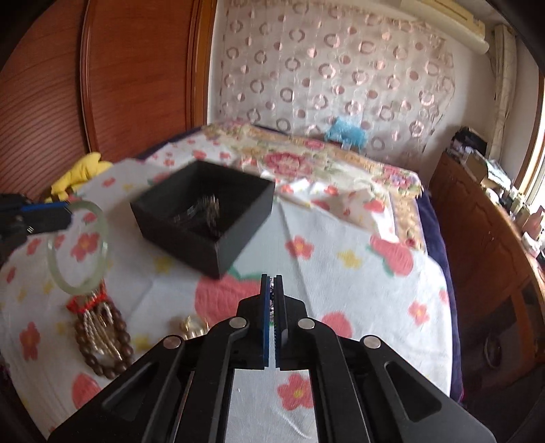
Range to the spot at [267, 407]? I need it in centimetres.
About 12.3 centimetres.

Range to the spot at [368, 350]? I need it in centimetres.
About 6.0 centimetres.

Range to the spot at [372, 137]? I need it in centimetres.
About 166.4 centimetres.

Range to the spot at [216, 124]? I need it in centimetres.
About 124.8 centimetres.

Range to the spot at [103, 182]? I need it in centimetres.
About 31.8 centimetres.

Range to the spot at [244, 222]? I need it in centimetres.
About 20.8 centimetres.

